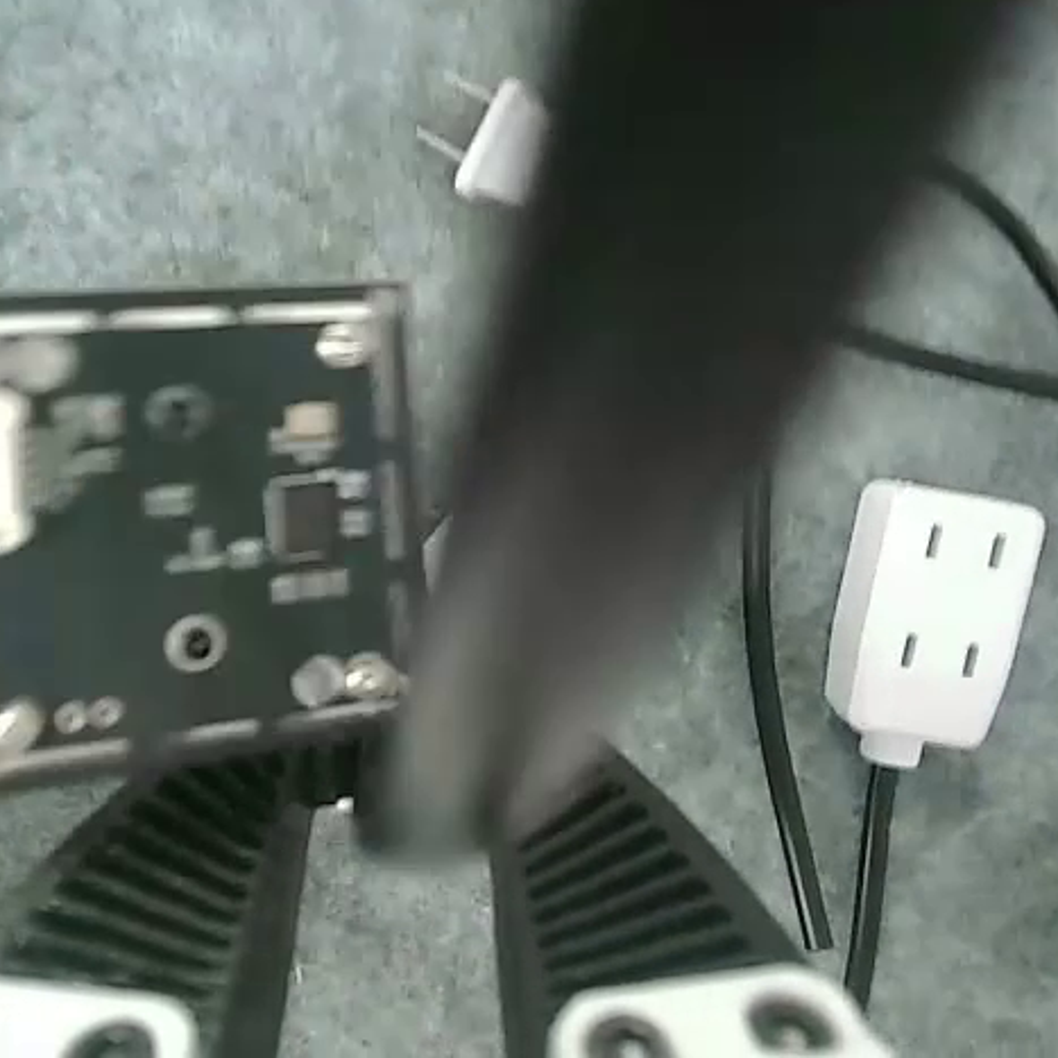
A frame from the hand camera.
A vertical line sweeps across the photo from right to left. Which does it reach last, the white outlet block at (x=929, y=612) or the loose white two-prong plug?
the loose white two-prong plug
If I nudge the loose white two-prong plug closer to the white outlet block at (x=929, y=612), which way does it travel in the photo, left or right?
right
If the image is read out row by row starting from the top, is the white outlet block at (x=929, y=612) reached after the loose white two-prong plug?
yes
